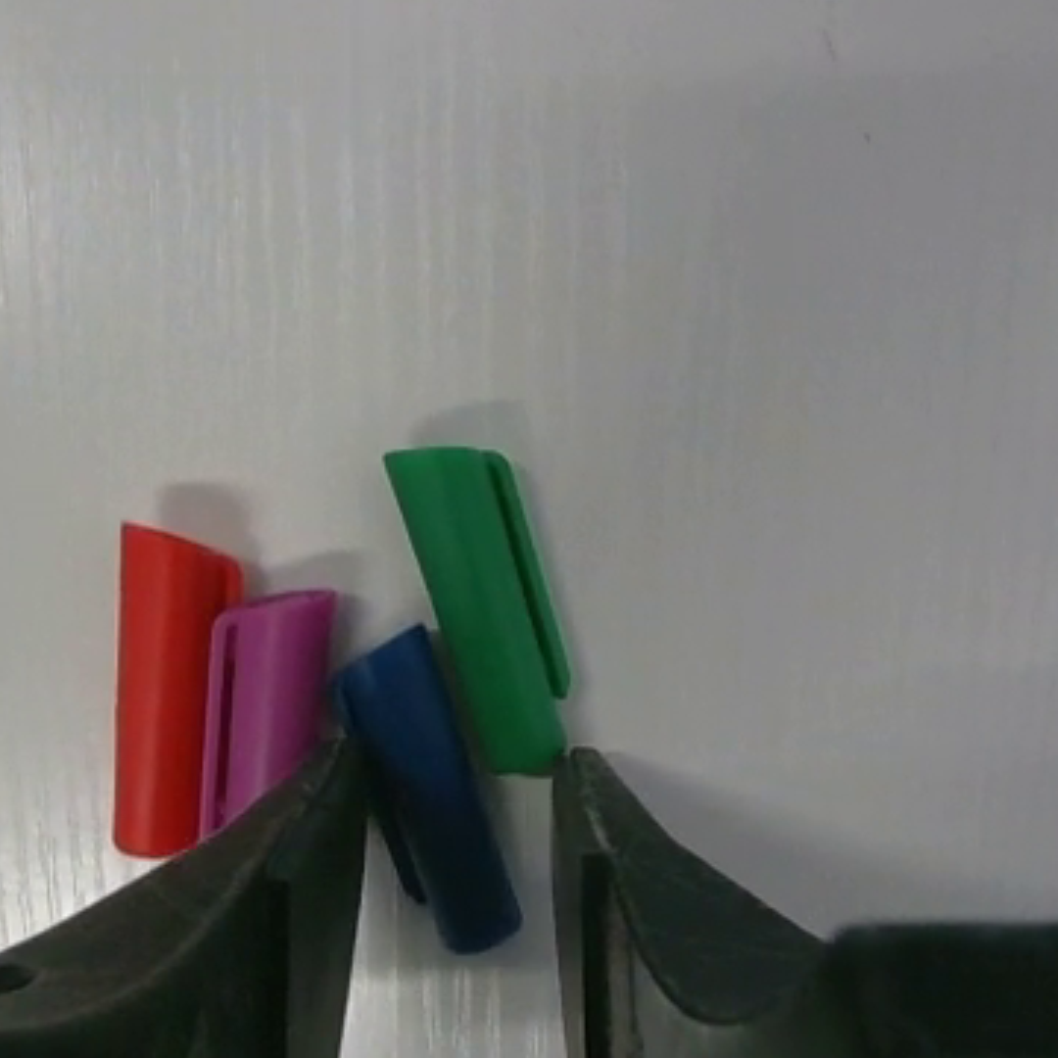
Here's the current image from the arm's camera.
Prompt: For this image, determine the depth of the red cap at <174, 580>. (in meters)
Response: 0.139

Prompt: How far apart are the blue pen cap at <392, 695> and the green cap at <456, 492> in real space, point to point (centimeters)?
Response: 2.6

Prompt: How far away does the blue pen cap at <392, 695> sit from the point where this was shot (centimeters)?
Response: 14.3

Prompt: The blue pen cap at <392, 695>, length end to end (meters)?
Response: 0.040

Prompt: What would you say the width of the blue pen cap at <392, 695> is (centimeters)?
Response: 1.3

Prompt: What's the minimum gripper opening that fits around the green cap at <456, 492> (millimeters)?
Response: 14

